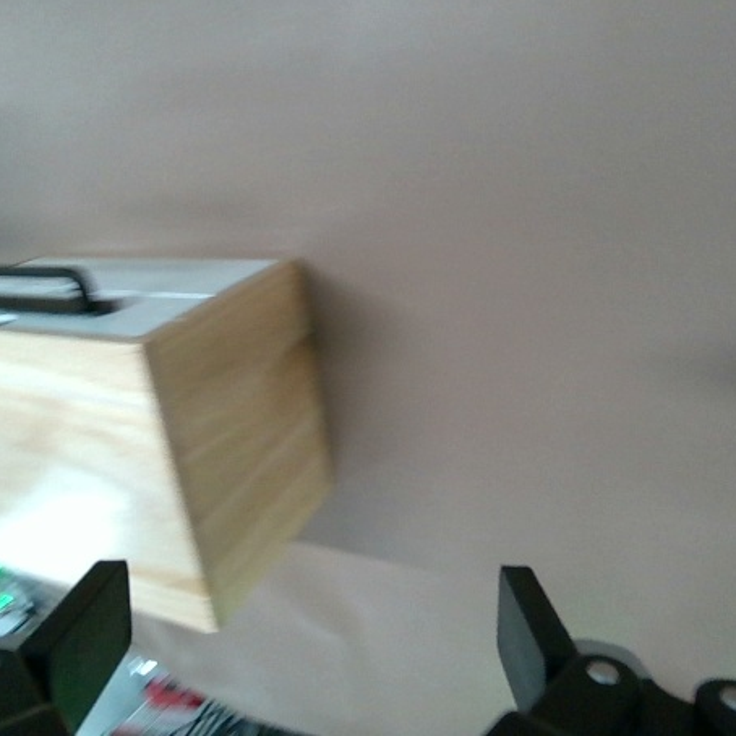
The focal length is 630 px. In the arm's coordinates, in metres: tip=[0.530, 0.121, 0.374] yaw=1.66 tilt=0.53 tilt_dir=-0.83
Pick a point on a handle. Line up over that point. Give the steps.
Handle: at (81, 305)
Spot straight below the gripper: (548, 240)
Error right in the picture ≈ -0.327 m
Error up in the picture ≈ -0.047 m
Picture right, in the arm's axes = (cos(yaw), sin(yaw)) = (cos(1.66), sin(1.66)) = (-0.089, 0.996)
Picture up, in the arm's axes = (-sin(yaw), cos(yaw)) = (-0.996, -0.089)
Move = error right * picture right + error up * picture up = -0.327 * (-0.089, 0.996) + (-0.047) * (-0.996, -0.089) = (0.076, -0.322) m
Target = tip + move = (0.530, 0.121) + (0.076, -0.322) = (0.606, -0.201) m
Distance to move = sqrt(0.076^2 + (-0.322)^2) = 0.331 m
Lined up before the move (within 0.02 m)? 0.331 >= 0.02, so no
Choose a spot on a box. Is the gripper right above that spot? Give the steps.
Box: at (135, 419)
Spot straight below the gripper: (548, 240)
Error right in the picture ≈ -0.242 m
Error up in the picture ≈ -0.105 m
Picture right, in the arm's axes = (cos(yaw), sin(yaw)) = (cos(1.66), sin(1.66)) = (-0.089, 0.996)
Picture up, in the arm's axes = (-sin(yaw), cos(yaw)) = (-0.996, -0.089)
Move = error right * picture right + error up * picture up = -0.242 * (-0.089, 0.996) + (-0.105) * (-0.996, -0.089) = (0.126, -0.232) m
Target = tip + move = (0.530, 0.121) + (0.126, -0.232) = (0.656, -0.111) m
Distance to move = sqrt(0.126^2 + (-0.232)^2) = 0.264 m
Lined up (within 0.02 m)? 0.264 >= 0.02, so no
